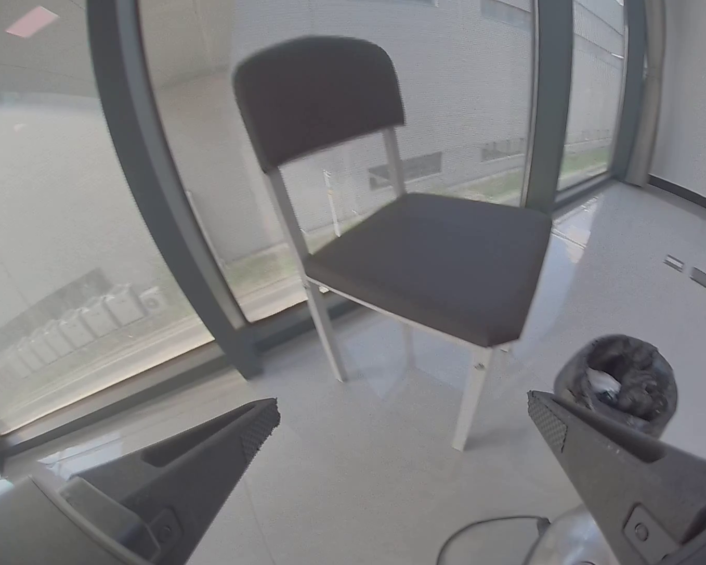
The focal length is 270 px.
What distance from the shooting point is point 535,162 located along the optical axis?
1.047 meters

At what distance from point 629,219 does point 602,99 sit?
0.916 meters

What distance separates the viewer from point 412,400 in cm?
65.8

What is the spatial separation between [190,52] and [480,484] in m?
1.167

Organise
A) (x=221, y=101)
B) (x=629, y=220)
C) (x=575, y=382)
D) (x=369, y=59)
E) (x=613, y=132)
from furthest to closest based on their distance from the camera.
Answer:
(x=613, y=132) > (x=629, y=220) > (x=221, y=101) > (x=369, y=59) > (x=575, y=382)

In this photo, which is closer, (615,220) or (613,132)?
(615,220)

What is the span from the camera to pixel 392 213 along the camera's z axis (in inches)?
21.14

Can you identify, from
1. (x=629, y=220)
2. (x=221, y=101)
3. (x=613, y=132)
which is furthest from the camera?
(x=613, y=132)

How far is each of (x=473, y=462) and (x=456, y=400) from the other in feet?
0.538

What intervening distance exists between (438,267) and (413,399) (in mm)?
440

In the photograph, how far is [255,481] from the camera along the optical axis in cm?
55.4

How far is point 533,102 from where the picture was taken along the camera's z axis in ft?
2.960

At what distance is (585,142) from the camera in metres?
1.260

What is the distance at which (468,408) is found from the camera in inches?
15.56

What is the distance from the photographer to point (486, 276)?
331mm

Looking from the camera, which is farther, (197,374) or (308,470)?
(197,374)

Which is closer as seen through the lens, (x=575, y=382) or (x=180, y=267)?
(x=575, y=382)

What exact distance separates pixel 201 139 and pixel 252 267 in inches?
15.33

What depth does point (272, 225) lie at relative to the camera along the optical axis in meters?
0.778

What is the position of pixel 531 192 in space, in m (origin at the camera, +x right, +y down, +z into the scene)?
(0.906, -0.463, 1.146)

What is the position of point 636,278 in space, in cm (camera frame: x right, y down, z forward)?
(119.3, 0.3, 75.8)

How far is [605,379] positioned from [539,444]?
222 millimetres

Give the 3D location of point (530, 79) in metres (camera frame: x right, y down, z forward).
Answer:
(0.771, -0.920, 0.848)
